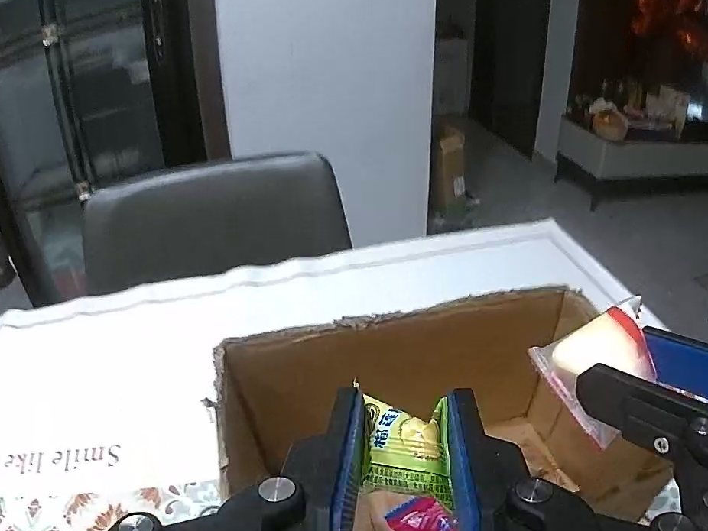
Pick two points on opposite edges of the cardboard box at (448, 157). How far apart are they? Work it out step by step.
Physical size ≈ 29.0 cm
Edge pixels: (447, 209), (449, 124)
Size in the image = √((449 − 447)² + (209 − 124)²) = 85 px
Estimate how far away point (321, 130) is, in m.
1.271
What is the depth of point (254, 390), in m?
0.280
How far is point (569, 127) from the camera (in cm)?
229.7
